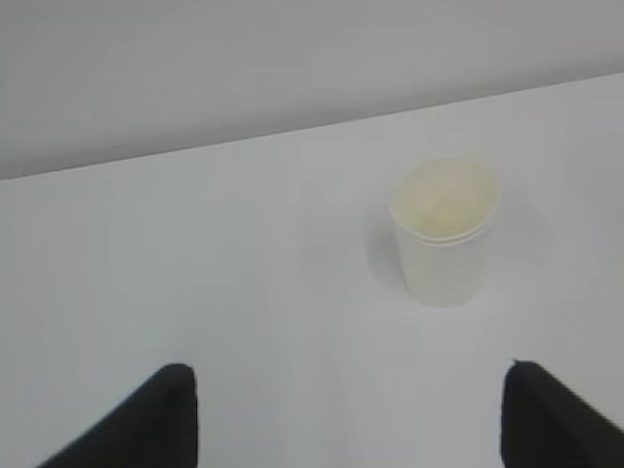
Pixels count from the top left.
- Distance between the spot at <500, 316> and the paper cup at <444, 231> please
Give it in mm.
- 82 millimetres.
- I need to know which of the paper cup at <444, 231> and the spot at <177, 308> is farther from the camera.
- The spot at <177, 308>.
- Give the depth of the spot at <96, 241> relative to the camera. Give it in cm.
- 52.6 centimetres.
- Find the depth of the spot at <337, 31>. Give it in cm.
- 53.7 centimetres.
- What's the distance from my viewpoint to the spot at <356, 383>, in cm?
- 40.8 centimetres.
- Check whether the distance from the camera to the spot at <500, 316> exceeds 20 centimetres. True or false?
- True.
